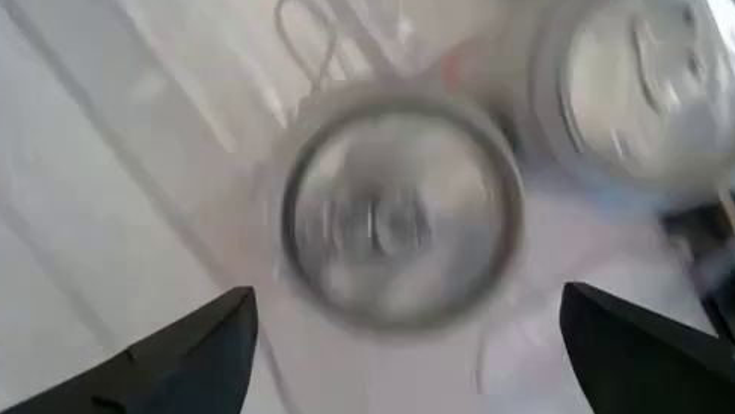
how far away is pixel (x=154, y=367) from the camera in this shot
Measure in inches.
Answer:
2.7 in
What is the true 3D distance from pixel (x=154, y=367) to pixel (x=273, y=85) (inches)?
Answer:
7.0 in
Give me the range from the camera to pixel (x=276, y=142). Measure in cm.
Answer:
23.2 cm
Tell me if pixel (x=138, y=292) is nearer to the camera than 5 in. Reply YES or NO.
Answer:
NO
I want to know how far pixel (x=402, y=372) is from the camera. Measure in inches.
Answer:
10.2 in
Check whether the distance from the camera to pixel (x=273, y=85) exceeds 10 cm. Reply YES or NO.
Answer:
YES
